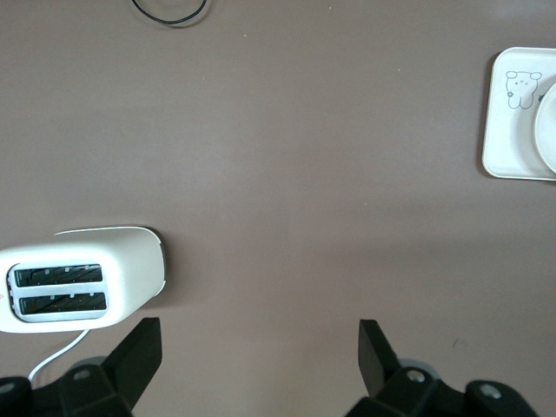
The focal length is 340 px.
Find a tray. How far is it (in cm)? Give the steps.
Position in the image: (524, 71)
Edge pixels: (519, 48), (519, 178)
Apparent span = 178 - 48 = 130 px
Real span ≈ 22.3 cm
Distance from the camera = focal length * real span / apparent span = 340 * 22.3 / 130 = 58.3 cm
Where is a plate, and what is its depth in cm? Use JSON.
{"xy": [541, 130], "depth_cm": 58.4}
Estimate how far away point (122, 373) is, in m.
0.12
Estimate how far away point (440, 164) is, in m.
0.60
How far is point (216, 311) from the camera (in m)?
0.64
